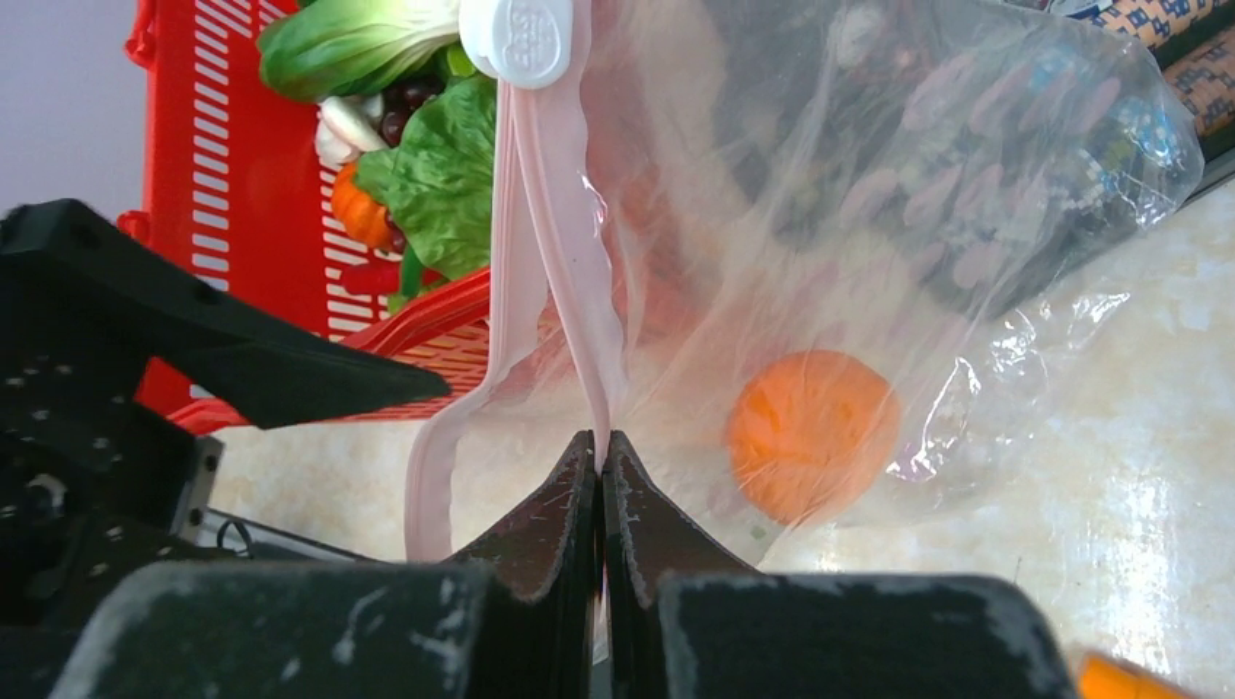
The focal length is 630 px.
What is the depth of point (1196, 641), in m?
0.310
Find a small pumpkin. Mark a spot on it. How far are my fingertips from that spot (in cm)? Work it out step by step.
Where the fingertips would meet: pixel (601, 441), depth ~ 14.9 cm
Small pumpkin: pixel (357, 210), depth ~ 49.9 cm
Forward = object depth - fingertip depth = 49.9 - 14.9 = 35.0 cm
Right of the fingertips ~ -20.3 cm
Down from the fingertips ~ -13.5 cm
Straight-line distance = sqrt(forward**2 + right**2 + down**2) = sqrt(35.0**2 + (-20.3)**2 + (-13.5)**2) = 42.7 cm
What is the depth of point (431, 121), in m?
0.314
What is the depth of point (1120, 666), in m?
0.319
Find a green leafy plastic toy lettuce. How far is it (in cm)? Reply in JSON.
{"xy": [348, 44], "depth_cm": 44.2}
